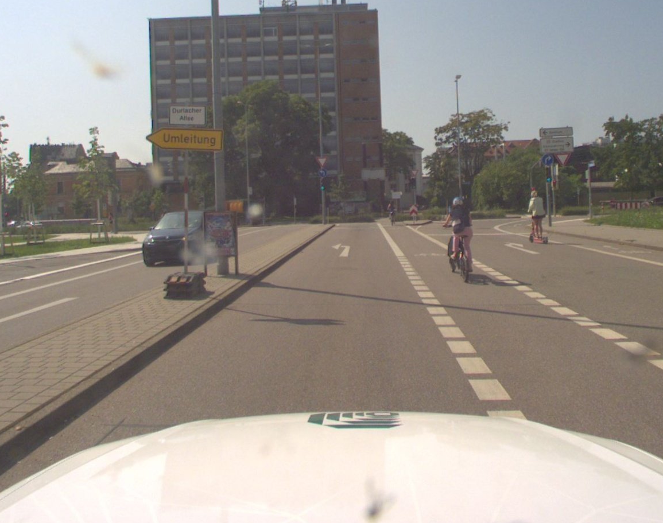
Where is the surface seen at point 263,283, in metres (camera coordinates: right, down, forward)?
(-1.29, 0.38, 10.86)

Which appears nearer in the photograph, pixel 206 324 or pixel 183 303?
pixel 206 324

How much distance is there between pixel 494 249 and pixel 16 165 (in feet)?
63.2

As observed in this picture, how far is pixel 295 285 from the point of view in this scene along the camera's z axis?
10.5m

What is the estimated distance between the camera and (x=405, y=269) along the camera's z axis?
1271cm

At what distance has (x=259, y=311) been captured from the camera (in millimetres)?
8180

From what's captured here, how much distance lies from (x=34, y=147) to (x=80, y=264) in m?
18.9

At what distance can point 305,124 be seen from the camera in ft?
250

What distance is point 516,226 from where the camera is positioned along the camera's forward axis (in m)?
31.9

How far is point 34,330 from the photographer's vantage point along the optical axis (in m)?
7.37

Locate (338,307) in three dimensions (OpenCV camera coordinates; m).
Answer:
(0.12, 0.64, 8.23)

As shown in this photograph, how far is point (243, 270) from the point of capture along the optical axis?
38.9ft

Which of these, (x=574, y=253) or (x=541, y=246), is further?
(x=541, y=246)

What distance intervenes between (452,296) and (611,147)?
6914cm

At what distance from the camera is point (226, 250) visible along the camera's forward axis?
11.2 metres

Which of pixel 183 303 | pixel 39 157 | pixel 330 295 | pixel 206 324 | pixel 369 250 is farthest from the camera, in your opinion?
pixel 39 157

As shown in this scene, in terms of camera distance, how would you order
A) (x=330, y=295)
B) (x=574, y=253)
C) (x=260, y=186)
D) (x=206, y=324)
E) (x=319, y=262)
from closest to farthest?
1. (x=206, y=324)
2. (x=330, y=295)
3. (x=319, y=262)
4. (x=574, y=253)
5. (x=260, y=186)

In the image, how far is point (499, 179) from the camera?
68164 mm

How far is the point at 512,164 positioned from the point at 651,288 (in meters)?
59.9

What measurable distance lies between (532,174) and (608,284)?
187 feet

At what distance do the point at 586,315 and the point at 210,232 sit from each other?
7.00 metres

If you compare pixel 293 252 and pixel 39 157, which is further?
pixel 39 157

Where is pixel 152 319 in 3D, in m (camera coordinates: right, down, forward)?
(-2.19, 0.68, 7.05)
